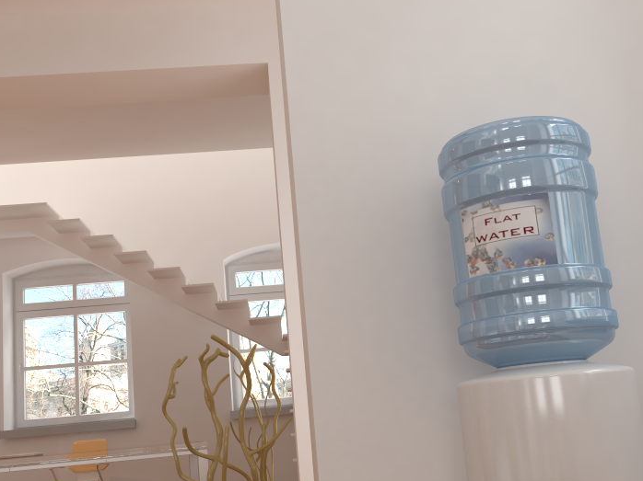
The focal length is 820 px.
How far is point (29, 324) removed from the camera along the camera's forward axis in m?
10.5

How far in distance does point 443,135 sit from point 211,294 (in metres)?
5.86

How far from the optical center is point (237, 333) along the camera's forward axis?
8046mm

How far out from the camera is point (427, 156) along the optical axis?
2.32 meters

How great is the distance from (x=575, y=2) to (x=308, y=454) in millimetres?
2911

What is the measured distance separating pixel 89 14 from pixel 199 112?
71.4 inches

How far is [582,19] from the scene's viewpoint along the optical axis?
2.44m

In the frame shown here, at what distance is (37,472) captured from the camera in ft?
26.7

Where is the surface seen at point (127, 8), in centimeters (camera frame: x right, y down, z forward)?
(-118, -141, 502)

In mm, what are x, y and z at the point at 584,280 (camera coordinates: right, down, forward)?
(588, 91, 1819)

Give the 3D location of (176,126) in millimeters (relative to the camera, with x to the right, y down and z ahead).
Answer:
(-1237, -973, 6997)

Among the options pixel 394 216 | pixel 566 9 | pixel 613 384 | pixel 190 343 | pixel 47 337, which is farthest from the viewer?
pixel 47 337

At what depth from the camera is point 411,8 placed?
242 centimetres

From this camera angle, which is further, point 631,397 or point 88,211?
point 88,211

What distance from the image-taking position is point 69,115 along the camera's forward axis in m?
6.57

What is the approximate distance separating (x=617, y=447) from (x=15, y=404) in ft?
26.3

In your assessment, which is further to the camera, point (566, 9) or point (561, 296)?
point (566, 9)

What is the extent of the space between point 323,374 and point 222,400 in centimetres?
644

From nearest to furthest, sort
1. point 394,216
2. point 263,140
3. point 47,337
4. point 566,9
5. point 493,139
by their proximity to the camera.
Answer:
1. point 493,139
2. point 394,216
3. point 566,9
4. point 263,140
5. point 47,337

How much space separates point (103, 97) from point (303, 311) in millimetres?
3455

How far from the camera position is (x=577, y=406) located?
1.73m

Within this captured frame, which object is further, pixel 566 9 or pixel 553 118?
pixel 566 9

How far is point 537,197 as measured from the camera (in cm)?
186
